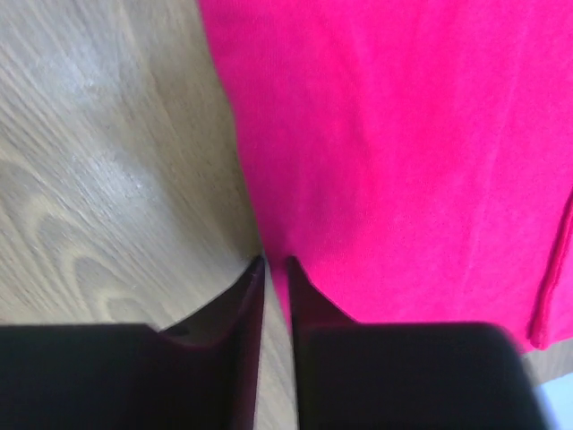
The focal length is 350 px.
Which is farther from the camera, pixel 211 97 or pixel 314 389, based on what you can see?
pixel 211 97

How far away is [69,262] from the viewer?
0.131 meters

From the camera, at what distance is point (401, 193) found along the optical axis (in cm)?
14.5

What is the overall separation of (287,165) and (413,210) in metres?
0.060

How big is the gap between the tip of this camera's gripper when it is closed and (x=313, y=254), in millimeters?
17

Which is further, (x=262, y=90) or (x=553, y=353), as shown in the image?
(x=553, y=353)

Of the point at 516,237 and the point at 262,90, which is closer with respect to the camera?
the point at 262,90

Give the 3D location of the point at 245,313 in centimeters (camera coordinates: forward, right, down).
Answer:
(8.8, -1.1, 2.4)

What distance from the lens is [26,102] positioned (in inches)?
3.93

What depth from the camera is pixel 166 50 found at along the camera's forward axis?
10.1 cm

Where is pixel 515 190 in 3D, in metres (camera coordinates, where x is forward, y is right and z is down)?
(0.161, 0.105, -0.012)

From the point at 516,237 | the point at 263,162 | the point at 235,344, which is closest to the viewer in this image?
the point at 235,344

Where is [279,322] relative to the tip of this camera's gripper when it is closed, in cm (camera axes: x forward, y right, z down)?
(2.6, 0.1, 3.3)

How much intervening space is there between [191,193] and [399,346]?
107 mm

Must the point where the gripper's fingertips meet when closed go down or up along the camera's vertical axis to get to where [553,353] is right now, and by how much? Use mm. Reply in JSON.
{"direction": "down", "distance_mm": 85}

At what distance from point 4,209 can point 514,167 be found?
198mm

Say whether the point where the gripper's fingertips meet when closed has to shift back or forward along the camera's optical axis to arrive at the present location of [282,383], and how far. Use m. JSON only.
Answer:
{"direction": "forward", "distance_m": 0.056}

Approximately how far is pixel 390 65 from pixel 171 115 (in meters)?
0.074

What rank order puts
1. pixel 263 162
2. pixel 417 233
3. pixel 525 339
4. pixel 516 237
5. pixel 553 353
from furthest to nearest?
pixel 553 353 > pixel 525 339 > pixel 516 237 > pixel 417 233 > pixel 263 162

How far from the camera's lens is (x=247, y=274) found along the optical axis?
0.393 feet

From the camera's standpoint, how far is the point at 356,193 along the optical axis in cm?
14.0

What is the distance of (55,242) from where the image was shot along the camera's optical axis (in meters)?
0.125

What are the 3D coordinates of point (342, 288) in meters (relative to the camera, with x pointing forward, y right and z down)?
(0.165, 0.025, 0.033)

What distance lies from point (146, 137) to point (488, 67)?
0.395 ft

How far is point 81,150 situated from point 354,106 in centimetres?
9.0

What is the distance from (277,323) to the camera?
6.92 inches

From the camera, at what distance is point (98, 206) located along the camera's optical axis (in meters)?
0.121
